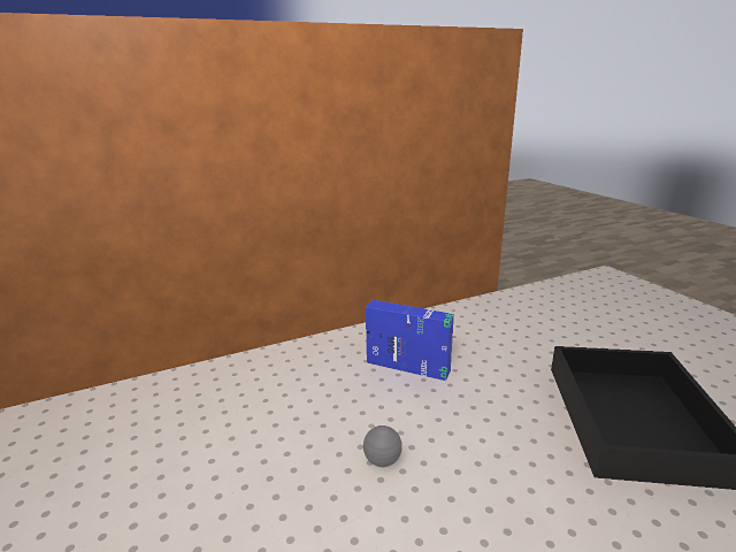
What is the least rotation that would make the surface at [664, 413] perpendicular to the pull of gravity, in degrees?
~0 degrees
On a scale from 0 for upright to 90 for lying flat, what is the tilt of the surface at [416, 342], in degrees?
~0 degrees
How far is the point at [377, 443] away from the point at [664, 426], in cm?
~35.0cm
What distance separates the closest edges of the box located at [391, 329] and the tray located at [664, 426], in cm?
~14.4cm
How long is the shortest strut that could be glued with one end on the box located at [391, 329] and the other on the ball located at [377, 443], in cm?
~14.9cm
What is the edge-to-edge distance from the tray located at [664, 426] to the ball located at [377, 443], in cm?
~20.2cm
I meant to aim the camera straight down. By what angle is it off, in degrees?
~67 degrees
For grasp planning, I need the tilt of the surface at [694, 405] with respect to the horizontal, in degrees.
~89 degrees
